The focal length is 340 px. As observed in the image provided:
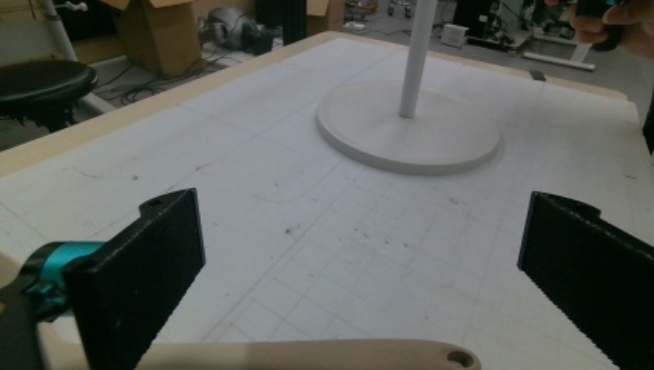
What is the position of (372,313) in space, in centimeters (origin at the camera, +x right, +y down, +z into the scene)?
(2.8, 7.9, 20.4)

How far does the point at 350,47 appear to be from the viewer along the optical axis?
2.094 feet

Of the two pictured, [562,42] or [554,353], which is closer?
[554,353]

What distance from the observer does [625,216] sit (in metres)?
0.29

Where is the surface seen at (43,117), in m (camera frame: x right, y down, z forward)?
(-0.820, -0.195, 0.961)

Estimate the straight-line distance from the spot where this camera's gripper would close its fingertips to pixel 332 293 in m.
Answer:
0.12

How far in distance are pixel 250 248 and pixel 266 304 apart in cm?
4.7

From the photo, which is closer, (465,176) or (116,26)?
(465,176)

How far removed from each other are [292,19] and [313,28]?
1.13m

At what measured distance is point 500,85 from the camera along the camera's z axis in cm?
51.9

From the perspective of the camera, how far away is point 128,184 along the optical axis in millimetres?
289

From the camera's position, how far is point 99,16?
212.1 cm

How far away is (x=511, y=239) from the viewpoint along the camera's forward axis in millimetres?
259

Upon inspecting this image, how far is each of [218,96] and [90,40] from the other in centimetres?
230.3

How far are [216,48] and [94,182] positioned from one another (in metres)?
2.34

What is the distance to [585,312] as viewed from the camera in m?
0.07

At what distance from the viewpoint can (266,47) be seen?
2.29 meters

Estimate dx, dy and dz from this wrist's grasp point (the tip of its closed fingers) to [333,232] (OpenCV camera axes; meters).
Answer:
(-0.004, 0.029, 0.144)

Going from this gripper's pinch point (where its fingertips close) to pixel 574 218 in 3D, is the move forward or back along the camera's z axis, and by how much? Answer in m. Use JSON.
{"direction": "back", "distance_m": 0.037}

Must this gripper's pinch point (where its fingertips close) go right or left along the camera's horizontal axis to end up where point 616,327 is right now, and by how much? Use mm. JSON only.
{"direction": "right", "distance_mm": 48}

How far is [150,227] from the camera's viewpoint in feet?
0.23

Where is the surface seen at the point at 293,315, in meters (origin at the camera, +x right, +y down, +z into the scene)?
(-0.020, 0.078, 0.201)

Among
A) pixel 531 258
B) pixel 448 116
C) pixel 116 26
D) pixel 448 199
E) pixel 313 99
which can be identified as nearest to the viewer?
pixel 531 258

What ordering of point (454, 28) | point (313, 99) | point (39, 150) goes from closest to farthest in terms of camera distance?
point (39, 150), point (313, 99), point (454, 28)

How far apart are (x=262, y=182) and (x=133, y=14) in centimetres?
210.6

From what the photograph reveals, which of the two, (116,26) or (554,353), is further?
(116,26)

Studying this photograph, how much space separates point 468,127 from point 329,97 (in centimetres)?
16.9
